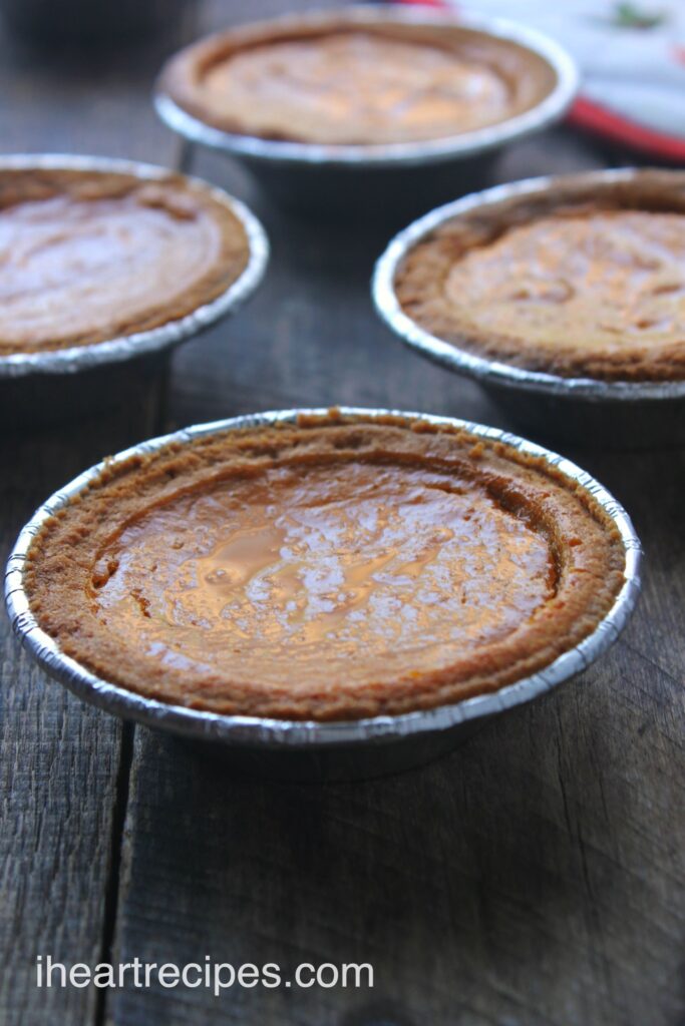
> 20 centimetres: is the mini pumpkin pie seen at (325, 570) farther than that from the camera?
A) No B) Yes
B)
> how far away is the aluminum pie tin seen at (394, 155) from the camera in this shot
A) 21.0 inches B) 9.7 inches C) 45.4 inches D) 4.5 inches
A)
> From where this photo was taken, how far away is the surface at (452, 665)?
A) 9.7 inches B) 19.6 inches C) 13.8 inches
C)
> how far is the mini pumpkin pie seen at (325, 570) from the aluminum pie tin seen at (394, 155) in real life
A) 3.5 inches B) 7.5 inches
B)
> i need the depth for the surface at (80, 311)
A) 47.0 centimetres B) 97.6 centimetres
A)
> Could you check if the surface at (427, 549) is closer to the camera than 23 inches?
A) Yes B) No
A)
